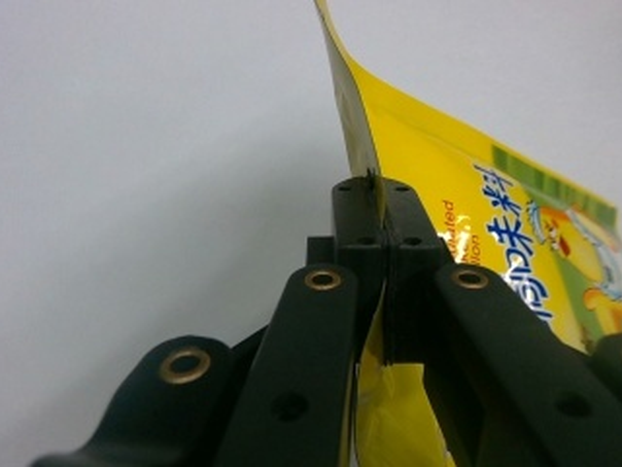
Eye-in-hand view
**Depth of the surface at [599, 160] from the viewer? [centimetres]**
Depth: 22.7 cm.

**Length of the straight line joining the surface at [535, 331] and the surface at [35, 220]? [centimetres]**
Approximately 17.6 cm.

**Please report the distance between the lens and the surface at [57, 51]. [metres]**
Maybe 0.205 m.

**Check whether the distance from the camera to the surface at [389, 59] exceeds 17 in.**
nope

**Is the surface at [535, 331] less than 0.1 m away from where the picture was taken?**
yep

